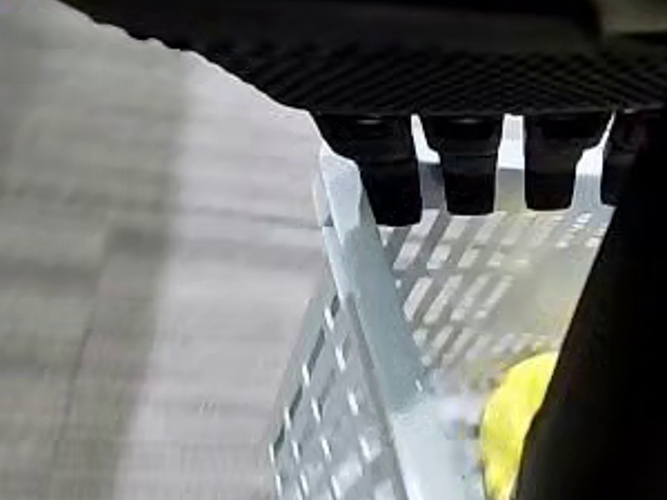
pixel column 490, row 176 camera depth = 0.17 meters
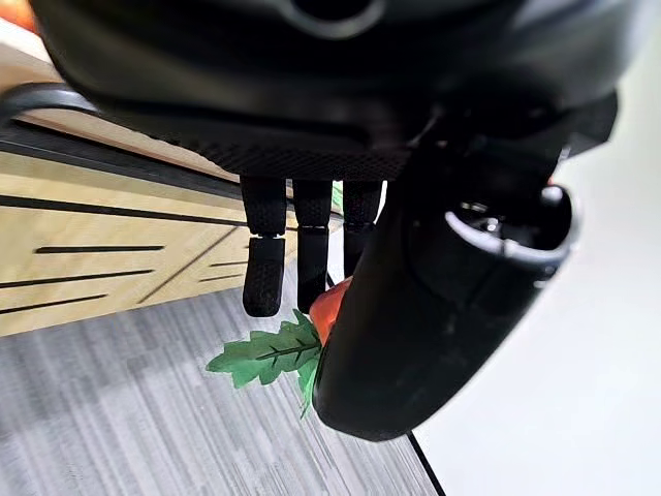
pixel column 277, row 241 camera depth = 0.15 meters
